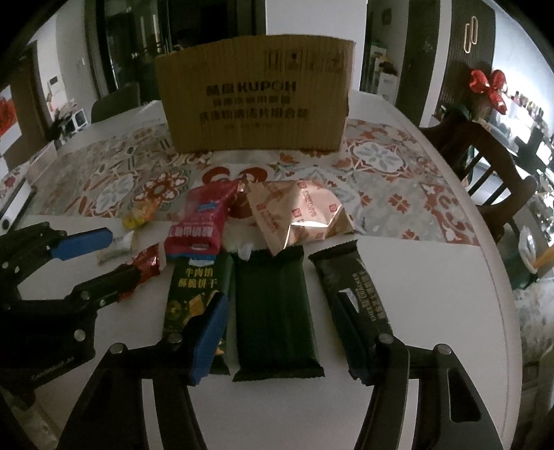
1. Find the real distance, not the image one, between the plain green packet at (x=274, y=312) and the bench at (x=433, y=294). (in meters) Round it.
It's about 0.13 meters.
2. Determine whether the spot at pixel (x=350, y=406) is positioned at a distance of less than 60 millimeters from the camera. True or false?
false
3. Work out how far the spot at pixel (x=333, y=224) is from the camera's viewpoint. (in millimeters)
It's 161 millimeters away.
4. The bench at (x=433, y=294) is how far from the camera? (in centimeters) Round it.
Estimated at 14 centimeters.
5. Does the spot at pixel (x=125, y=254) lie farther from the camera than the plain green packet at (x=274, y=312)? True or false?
true
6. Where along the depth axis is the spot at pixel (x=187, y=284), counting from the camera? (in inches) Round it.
Maybe 5 inches.
